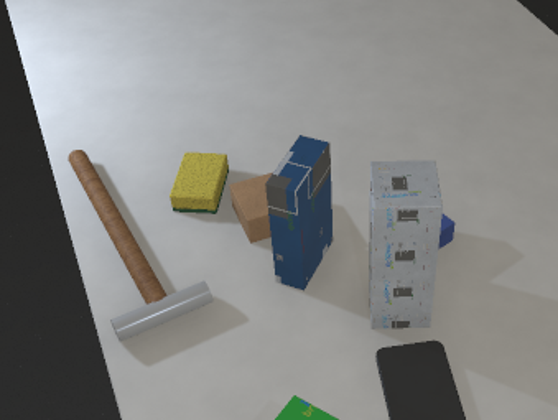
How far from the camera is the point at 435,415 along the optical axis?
79.8 centimetres

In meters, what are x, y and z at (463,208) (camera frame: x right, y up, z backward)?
(0.239, 0.002, -1.024)

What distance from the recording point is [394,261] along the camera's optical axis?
81.4cm

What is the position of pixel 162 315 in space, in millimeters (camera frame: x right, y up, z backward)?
(-128, -117, -906)

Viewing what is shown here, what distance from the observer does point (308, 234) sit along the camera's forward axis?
35.55 inches

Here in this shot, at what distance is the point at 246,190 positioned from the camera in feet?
3.331

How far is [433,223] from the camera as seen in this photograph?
2.541 feet

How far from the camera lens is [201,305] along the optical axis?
925 millimetres

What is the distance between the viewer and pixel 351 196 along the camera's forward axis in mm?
1053

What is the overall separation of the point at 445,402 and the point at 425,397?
0.069ft

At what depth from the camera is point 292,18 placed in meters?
1.384

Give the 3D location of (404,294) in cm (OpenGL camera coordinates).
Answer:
(13.4, -9.0, -84.9)

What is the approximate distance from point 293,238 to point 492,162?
35.7 centimetres

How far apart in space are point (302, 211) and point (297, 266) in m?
0.082

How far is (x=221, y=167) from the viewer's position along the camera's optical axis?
106.9cm

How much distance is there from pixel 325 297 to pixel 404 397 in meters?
0.167
